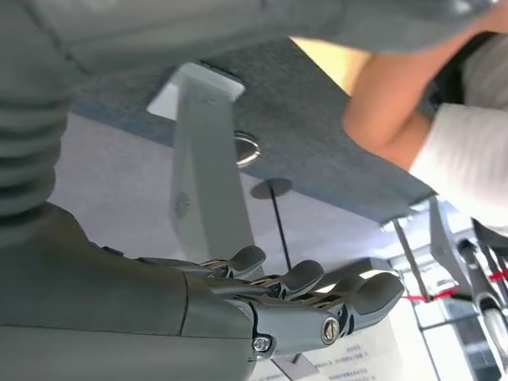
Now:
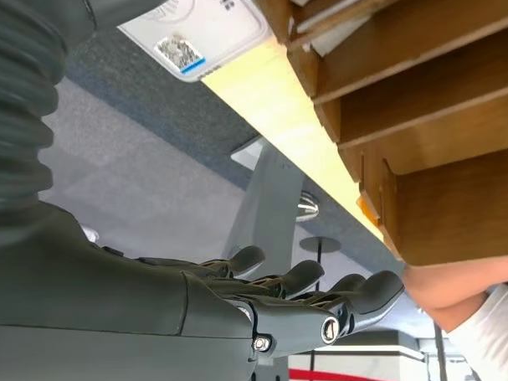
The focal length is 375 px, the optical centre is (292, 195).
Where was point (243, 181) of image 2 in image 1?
[170, 137]
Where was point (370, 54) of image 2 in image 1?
out of view
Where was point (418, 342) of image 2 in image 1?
[390, 262]
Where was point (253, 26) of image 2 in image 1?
out of view
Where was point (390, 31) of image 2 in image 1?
out of view
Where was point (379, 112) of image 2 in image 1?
out of view
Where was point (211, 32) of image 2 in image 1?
out of view
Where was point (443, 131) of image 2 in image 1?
out of view
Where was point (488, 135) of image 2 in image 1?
out of view
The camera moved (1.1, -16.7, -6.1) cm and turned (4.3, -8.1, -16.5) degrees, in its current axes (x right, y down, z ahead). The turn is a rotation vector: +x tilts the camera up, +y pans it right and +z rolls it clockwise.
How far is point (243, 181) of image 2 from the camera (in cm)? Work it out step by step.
Match in image 1: (170, 137)
Lens distortion: small
Without the rotation = (170, 137) rotated by (-4.3, 8.1, 16.5) degrees = (243, 143)
Parallax in y = 143 - 181 = -38 px
Pixels from centre = 143 - 195 = -52 px
Depth = (focal length * move down - pixels from centre * move ahead) / parallax = (375 * (-16.7) - (-52) * (-6.1)) / (-38) = (-6262.5 - 317.2) / (-38) = -6579.7 / (-38) = 173.2 cm
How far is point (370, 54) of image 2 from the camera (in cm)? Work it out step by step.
Match in image 1: out of view, so can't triangulate
Estimated depth: about 15.7 cm
